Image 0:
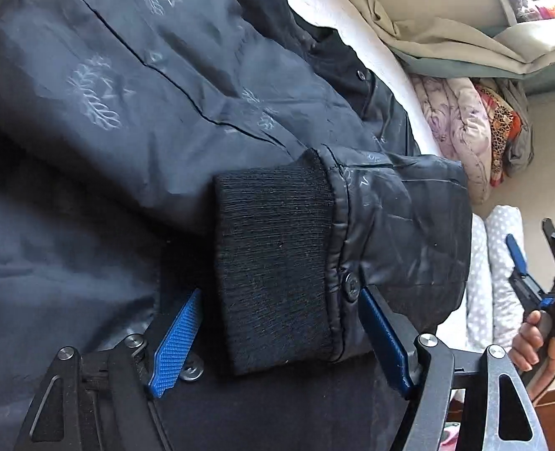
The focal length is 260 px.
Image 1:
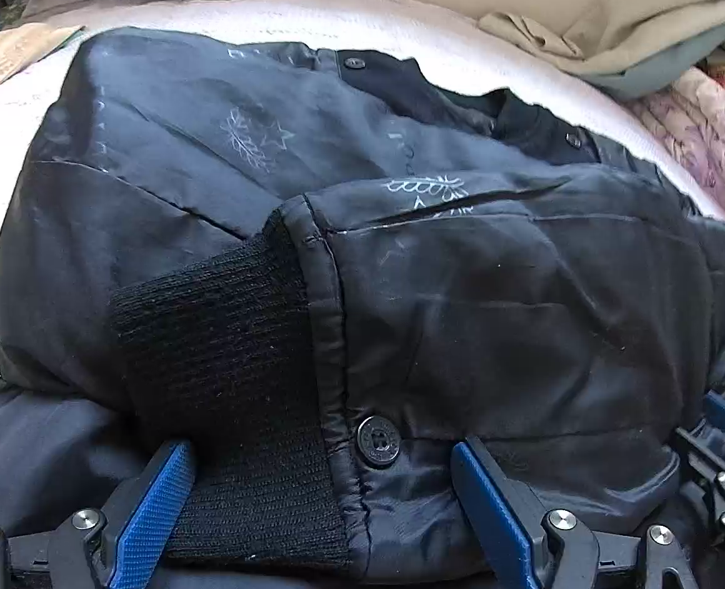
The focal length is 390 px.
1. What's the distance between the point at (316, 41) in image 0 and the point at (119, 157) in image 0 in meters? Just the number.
0.29
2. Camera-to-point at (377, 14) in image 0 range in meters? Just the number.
0.52
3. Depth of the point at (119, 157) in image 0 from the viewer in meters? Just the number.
0.07
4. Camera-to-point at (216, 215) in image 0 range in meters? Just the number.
0.09
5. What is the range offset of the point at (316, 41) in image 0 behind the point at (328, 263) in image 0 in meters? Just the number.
0.15
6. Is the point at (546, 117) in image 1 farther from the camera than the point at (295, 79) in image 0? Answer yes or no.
yes
